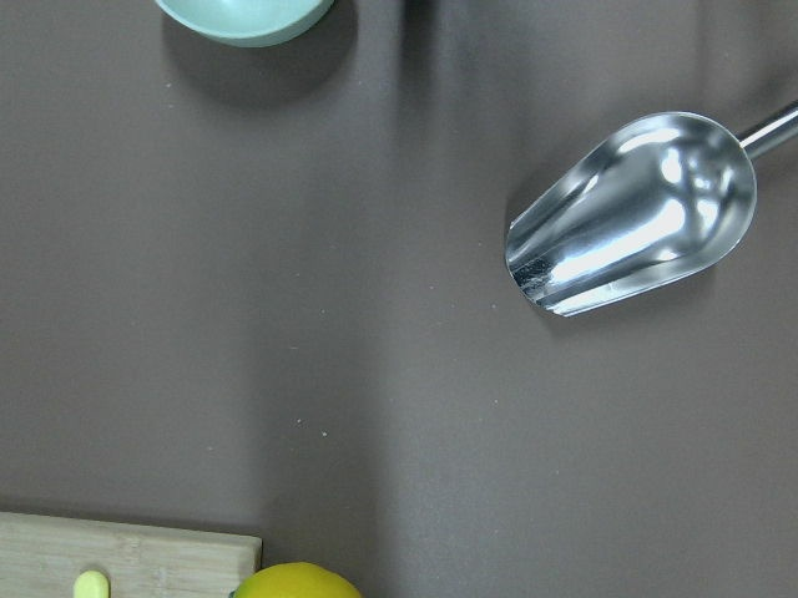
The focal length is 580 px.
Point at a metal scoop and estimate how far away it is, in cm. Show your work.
Position in the image: (657, 202)
Endpoints: (629, 123), (686, 275)
Size in the image = √((686 − 629)² + (275 − 123)²) = 162 px
True size ≈ 9.9 cm
Distance from the camera = focal length × true size / size in the image = 580 × 9.9 / 162 = 35.4 cm
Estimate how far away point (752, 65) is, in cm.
38.0
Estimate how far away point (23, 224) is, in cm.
40.5
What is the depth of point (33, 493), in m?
0.404
